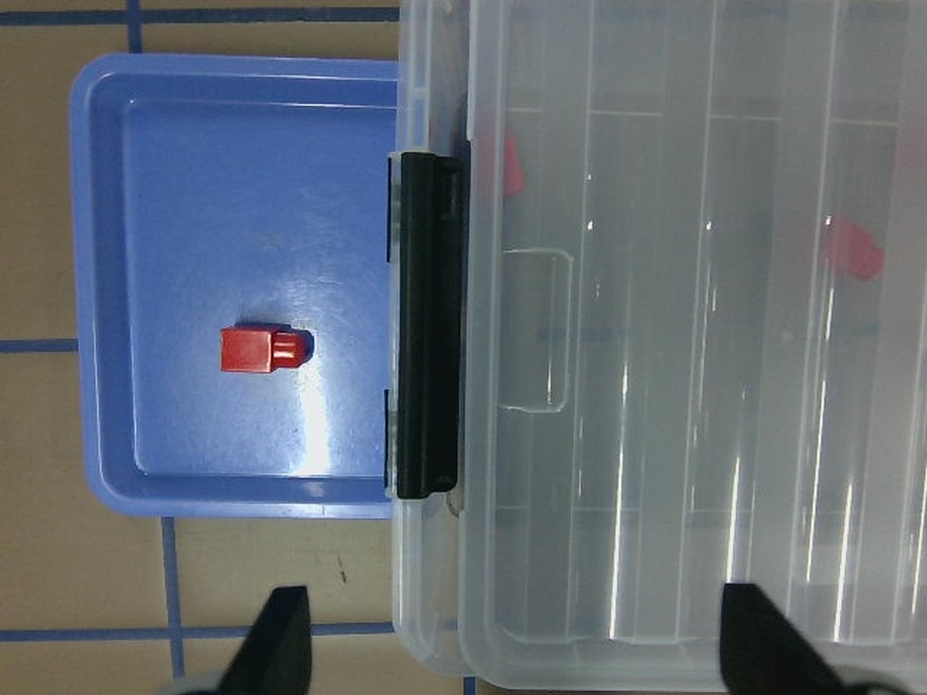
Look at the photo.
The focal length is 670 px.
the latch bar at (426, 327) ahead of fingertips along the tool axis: 191 mm
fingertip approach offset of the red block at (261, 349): 331 mm
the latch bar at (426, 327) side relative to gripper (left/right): left
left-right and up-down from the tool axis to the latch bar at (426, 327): 33 mm to the left; 49 mm up
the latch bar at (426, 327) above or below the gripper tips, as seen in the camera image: above
